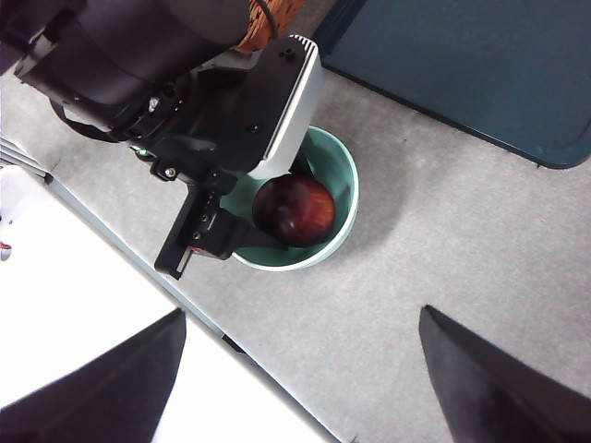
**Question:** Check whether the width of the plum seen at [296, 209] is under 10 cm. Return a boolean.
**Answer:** true

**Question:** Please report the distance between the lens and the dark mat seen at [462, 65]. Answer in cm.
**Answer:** The camera is 35.7 cm from the dark mat seen at [462, 65].

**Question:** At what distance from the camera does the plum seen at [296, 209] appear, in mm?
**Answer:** It's roughly 311 mm from the lens.

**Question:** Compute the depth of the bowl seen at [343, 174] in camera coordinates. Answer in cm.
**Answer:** 33.4 cm or so.

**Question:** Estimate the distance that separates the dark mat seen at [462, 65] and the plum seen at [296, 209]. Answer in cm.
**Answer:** About 19.3 cm.

